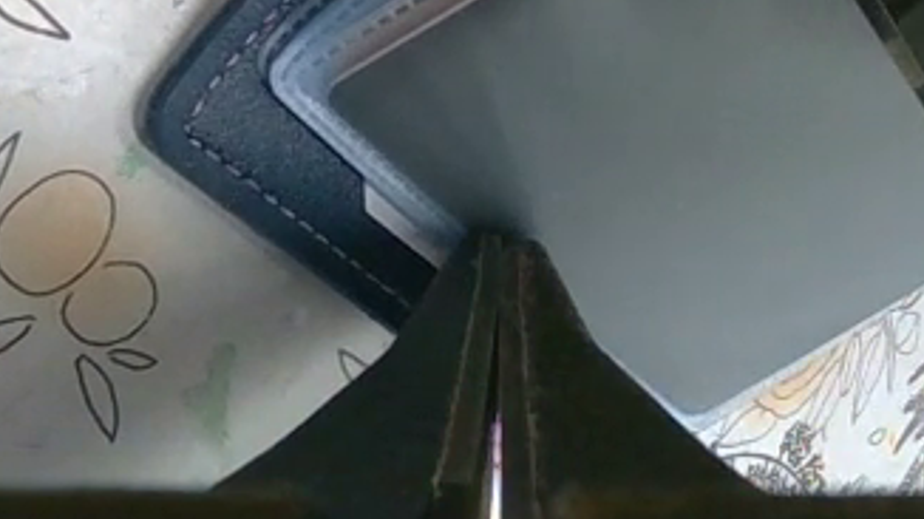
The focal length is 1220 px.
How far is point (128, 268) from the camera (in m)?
0.124
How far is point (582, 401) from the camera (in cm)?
9.2
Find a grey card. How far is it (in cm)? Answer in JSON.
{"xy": [667, 114], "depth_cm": 13.2}
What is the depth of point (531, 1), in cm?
12.1
